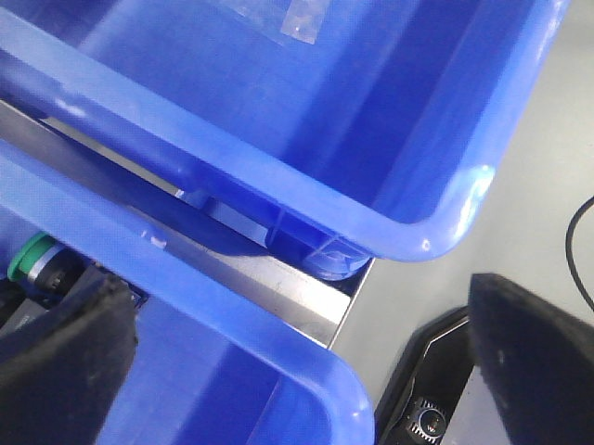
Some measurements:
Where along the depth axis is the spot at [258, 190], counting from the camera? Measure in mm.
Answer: Maybe 176 millimetres.
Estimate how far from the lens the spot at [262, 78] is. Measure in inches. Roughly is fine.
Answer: It's 14 inches away.
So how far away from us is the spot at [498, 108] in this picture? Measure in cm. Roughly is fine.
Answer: Around 20 centimetres.
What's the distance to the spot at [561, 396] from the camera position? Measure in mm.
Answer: It's roughly 81 millimetres from the lens.
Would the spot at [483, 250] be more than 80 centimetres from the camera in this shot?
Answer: Yes
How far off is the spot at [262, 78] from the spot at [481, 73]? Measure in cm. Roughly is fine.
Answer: Roughly 17 centimetres.
